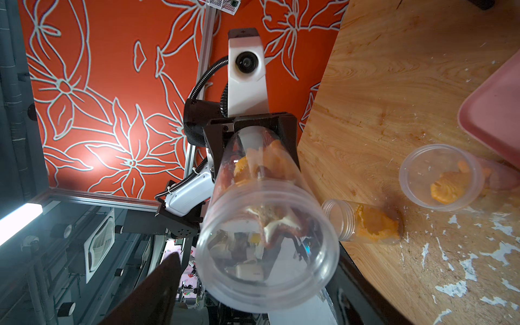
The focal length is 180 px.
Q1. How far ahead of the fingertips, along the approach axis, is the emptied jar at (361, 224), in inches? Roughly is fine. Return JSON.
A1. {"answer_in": 6}

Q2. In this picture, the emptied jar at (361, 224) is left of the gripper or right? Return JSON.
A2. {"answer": "right"}

